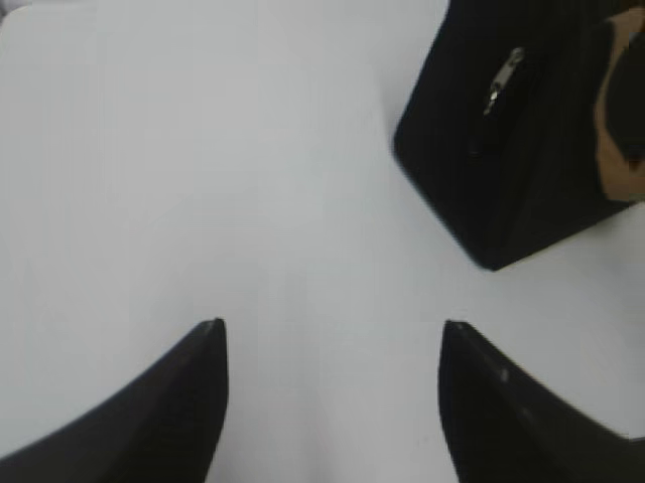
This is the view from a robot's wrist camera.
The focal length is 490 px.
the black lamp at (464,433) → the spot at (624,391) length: Not visible
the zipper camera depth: 297 mm
